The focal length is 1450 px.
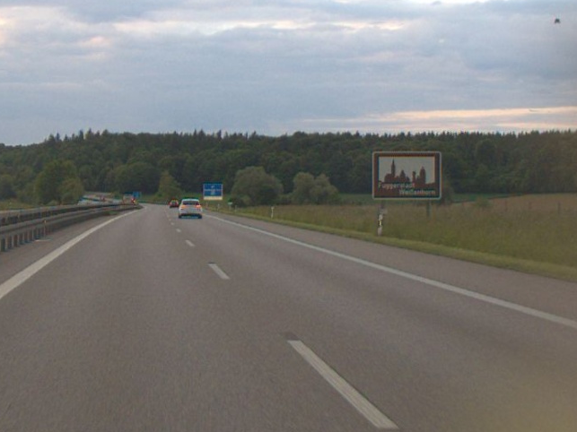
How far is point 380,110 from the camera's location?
212ft

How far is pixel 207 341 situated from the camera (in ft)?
50.8

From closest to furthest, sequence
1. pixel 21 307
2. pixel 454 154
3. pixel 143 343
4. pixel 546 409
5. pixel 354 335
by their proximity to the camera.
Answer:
pixel 546 409, pixel 143 343, pixel 354 335, pixel 21 307, pixel 454 154

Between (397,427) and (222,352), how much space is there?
15.4 ft

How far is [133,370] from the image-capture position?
1269 cm

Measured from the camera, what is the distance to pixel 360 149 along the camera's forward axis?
64.5m

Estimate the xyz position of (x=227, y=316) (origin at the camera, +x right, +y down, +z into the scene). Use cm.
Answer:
(-80, 124, 1872)

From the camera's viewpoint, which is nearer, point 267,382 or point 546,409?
point 546,409

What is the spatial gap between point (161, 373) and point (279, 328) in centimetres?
464

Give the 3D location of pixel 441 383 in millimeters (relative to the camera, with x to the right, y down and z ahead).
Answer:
(1283, 1345, 12395)

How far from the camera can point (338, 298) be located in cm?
2280

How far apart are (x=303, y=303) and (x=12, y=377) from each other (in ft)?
31.5

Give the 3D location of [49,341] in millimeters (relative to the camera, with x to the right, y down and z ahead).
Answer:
(-2481, 1250, 14963)

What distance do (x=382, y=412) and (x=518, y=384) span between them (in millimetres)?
2257

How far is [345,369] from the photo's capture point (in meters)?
13.3

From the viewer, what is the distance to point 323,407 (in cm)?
1071

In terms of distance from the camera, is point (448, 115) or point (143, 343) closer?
point (143, 343)

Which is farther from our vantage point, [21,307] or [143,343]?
[21,307]

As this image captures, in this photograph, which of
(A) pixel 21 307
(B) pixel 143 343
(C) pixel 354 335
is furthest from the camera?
(A) pixel 21 307

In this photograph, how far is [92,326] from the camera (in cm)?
1701

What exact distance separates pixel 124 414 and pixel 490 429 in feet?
8.22

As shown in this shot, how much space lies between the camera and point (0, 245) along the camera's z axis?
38.9m

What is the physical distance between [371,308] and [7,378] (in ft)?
30.2
